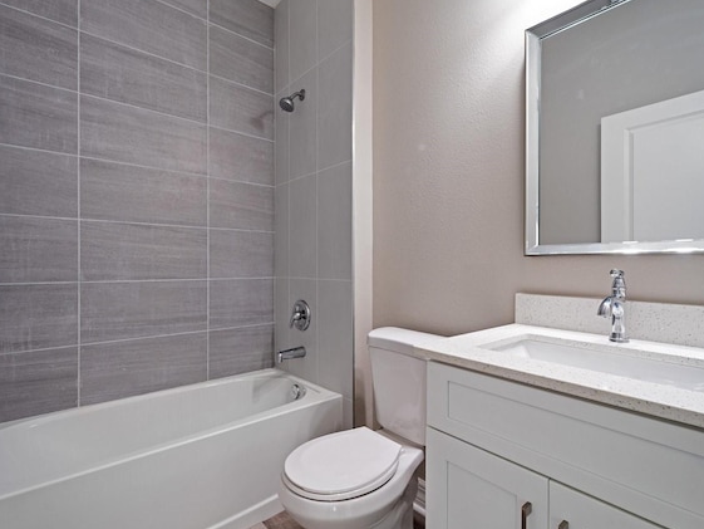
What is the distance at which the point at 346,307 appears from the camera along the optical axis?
6.04ft

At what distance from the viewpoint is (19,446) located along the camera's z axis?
59.4 inches

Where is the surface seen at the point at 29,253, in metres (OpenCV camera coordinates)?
(-1.40, -0.05, 1.62)

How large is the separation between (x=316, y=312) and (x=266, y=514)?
0.95 m

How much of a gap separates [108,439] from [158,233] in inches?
40.0

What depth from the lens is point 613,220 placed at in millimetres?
1078

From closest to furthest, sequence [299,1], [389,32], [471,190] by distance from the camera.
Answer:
[471,190]
[389,32]
[299,1]

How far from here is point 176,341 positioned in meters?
1.99

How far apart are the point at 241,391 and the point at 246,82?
1.85m

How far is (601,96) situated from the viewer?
112 centimetres

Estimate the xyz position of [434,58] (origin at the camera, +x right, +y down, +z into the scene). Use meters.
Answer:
(0.36, -0.90, 1.59)

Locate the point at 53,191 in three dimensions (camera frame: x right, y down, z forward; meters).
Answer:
(-1.33, -0.32, 1.67)

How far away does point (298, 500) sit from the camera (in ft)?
3.49

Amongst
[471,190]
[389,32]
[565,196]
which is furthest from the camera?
[389,32]

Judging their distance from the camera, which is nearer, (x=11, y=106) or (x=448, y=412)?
(x=448, y=412)

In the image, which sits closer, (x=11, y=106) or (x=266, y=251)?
(x=11, y=106)

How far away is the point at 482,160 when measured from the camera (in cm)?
141

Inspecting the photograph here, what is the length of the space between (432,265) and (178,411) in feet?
4.96

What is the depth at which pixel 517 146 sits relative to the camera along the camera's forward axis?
131cm

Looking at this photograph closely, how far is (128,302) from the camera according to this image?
186cm

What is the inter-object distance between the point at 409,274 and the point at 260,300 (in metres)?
1.05

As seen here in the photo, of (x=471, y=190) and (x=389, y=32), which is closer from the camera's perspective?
(x=471, y=190)

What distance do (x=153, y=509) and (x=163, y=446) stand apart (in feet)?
0.71
